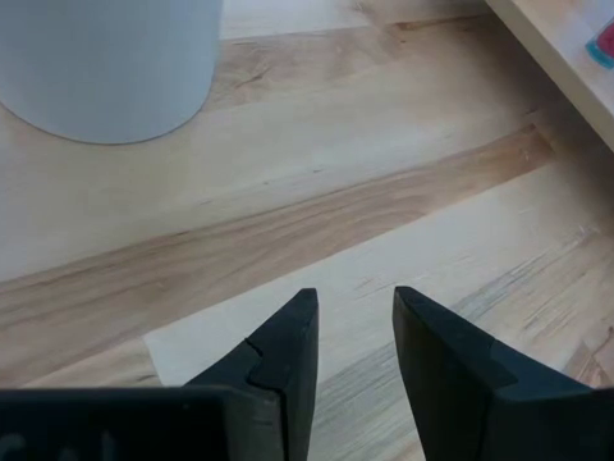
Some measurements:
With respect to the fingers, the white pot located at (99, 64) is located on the left.
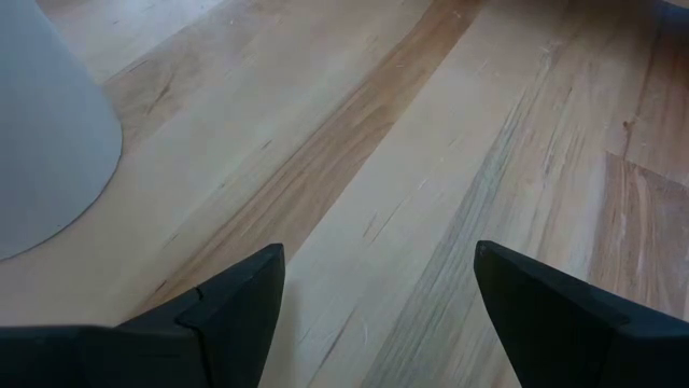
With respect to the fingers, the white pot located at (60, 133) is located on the left.
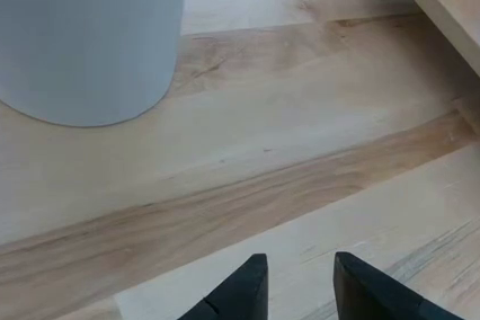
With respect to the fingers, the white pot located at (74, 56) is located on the left.
